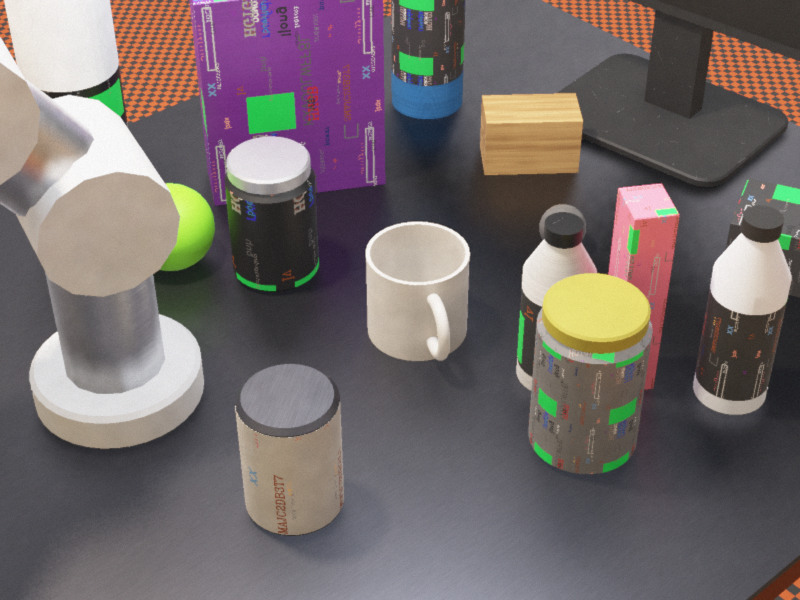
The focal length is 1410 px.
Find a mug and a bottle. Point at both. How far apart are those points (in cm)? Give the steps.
Mug: at (417, 306), depth ≈ 114.5 cm
Bottle: at (744, 316), depth ≈ 106.7 cm
Offset across the image ≈ 24.7 cm
Depth offset = 114.5 − 106.7 = 7.8 cm
Distance = √(offset across the image² + depth offset²) = √(24.7² + 7.8²) = 25.9 cm
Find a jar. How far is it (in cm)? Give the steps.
Pixel: (589, 373)
Edges: (573, 472), (602, 274)
Size in the image = √((602 − 573)² + (472 − 274)²) = 200 px
Real size ≈ 15.4 cm
Distance = focal length × real size / size in the image = 1410 × 15.4 / 200 = 108.6 cm
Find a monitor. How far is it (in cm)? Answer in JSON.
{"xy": [677, 93], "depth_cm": 145.2}
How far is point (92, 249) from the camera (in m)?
0.990
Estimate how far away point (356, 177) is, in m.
1.372
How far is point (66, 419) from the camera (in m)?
1.087
